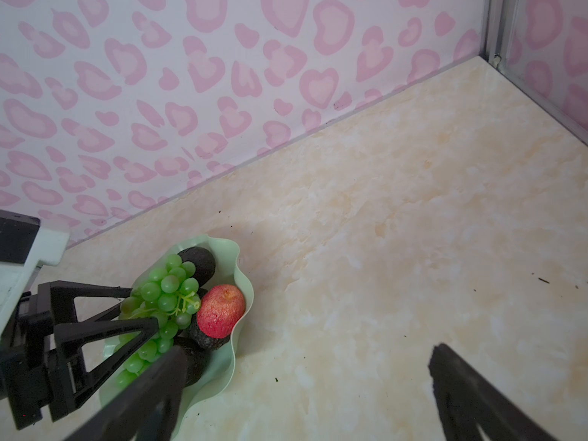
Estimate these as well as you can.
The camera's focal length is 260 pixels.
**If the arm reached for the image centre instead of the dark avocado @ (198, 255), which way would it be off from the dark avocado, right or left?
[A] right
[B] left**
A

**Is it true that the dark avocado is anywhere but the right half of the image?
[A] no
[B] yes**
B

